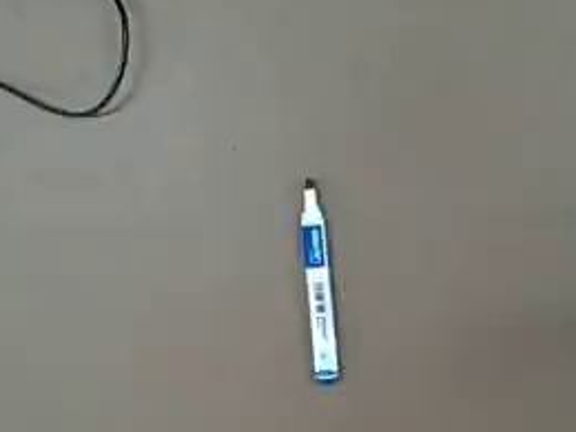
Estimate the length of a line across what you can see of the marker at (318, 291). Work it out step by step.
Actual size ≈ 13.4 cm
Opposite edges: (308, 180), (327, 381)
Size in the image = √((327 - 308)² + (381 - 180)²) = 202 px
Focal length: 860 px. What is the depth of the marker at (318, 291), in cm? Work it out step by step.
Depth = focal length · actual size / size in the image = 860 · 13.4 / 202 = 57.0 cm
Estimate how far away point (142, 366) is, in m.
0.60
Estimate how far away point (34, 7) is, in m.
0.57
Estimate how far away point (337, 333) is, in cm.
58.2
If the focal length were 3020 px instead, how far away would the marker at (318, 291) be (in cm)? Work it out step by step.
Depth = focal length · actual size / size in the image = 3020 · 13.4 / 202 = 200.3 cm
